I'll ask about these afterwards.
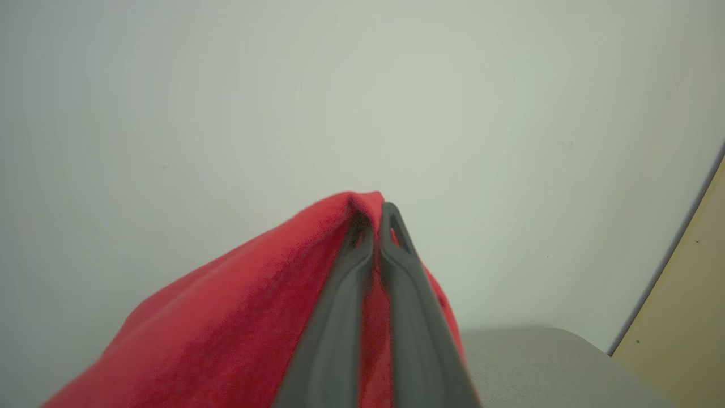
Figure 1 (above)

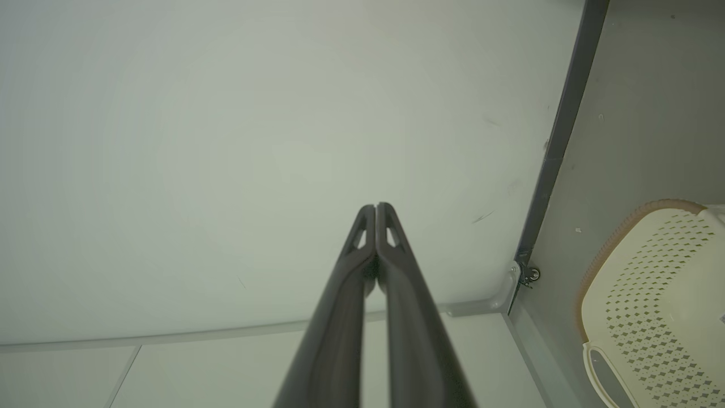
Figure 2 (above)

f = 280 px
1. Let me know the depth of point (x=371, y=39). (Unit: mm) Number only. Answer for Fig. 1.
386
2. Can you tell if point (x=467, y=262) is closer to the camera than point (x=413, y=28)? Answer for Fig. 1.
Nope.
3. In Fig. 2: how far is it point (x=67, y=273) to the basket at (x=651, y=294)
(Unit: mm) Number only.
1270
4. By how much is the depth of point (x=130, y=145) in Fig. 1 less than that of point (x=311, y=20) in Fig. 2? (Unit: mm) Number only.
103
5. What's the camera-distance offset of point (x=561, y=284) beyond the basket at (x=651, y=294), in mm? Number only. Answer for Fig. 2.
273
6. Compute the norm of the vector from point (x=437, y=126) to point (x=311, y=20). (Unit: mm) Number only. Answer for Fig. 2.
297
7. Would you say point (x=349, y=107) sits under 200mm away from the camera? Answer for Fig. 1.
Nope.
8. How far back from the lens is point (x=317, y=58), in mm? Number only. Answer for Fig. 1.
375
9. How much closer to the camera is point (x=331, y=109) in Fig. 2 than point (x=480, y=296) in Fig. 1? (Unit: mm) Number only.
157
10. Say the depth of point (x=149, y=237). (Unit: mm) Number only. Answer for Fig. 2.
672
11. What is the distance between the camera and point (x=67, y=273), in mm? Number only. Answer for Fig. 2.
718
